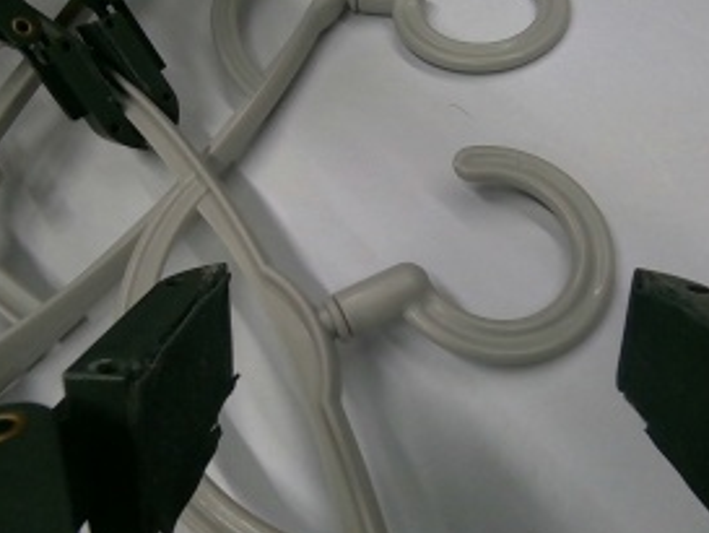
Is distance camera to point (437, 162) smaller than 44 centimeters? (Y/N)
Y
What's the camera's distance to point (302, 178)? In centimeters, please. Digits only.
18.8
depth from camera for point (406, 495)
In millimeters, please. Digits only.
135
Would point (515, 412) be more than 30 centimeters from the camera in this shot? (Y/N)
N
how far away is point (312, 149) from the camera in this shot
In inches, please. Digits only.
7.6
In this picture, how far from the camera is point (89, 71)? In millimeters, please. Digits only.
173
